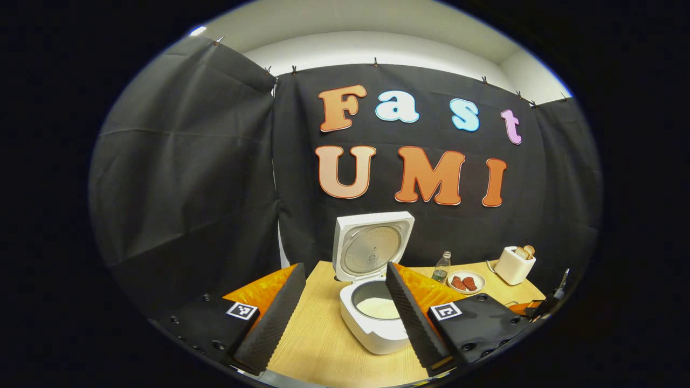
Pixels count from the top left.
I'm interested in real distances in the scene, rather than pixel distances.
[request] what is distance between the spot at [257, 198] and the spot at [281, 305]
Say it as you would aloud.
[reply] Thirty-five inches.
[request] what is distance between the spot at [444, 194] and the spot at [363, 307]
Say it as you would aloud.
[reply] Twenty-eight inches.
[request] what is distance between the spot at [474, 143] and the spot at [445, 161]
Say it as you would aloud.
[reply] Nine inches.
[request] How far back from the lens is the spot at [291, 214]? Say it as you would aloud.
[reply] Forty inches.
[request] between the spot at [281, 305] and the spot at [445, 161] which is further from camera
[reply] The spot at [445, 161].
